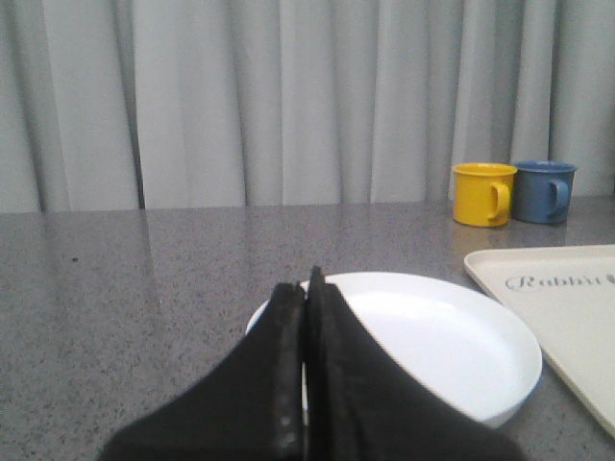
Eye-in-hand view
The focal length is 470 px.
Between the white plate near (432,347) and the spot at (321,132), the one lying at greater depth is the spot at (321,132).
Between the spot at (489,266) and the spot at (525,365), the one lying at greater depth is the spot at (489,266).
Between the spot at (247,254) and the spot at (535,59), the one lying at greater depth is the spot at (535,59).
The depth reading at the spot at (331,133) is 68.9 cm.
